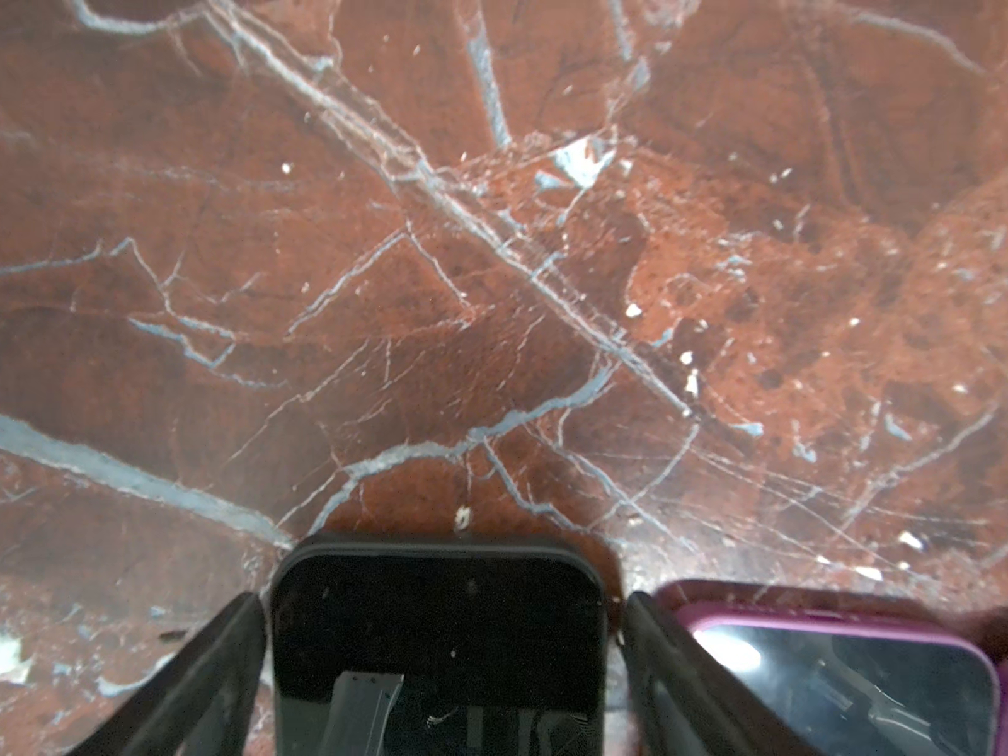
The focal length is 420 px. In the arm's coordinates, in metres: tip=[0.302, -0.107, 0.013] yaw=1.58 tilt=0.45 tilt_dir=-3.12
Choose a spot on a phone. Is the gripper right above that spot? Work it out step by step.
Phone: pixel (439, 644)
Where the gripper would land: (443, 615)
Offset right in the image ≈ -0.001 m
Offset up in the image ≈ -0.005 m
Image right, in the arm's axes = (cos(yaw), sin(yaw)) = (cos(1.58), sin(1.58)) = (-0.009, 1.000)
Image up, in the arm's axes = (-sin(yaw), cos(yaw)) = (-1.000, -0.009)
Move = offset right × image right + offset up × image up = -0.001 × (-0.009, 1.000) + (-0.005) × (-1.000, -0.009) = (0.005, -0.001) m
Target = tip + move = (0.302, -0.107) + (0.005, -0.001) = (0.307, -0.108) m
Length of the move = √(0.005² + (-0.001)²) = 0.005 m
Lined up (within 0.02 m)? 0.005 < 0.02, so yes
